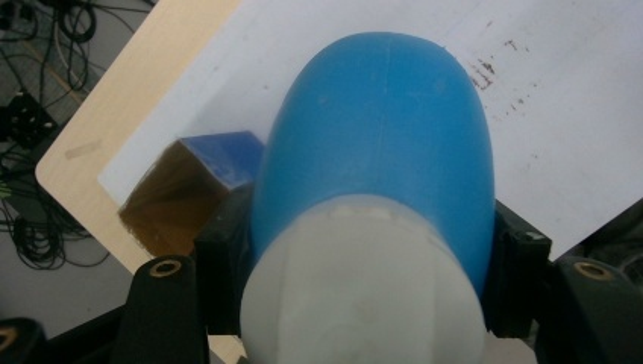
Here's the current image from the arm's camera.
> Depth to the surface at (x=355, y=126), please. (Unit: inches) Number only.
3.0
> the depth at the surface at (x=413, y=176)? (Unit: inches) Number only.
2.9
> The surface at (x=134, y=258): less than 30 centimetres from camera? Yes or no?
no
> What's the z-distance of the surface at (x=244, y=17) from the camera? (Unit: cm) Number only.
40.4
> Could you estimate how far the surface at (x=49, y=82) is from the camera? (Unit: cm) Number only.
113.5
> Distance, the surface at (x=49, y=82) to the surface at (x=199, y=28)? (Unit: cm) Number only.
106.5
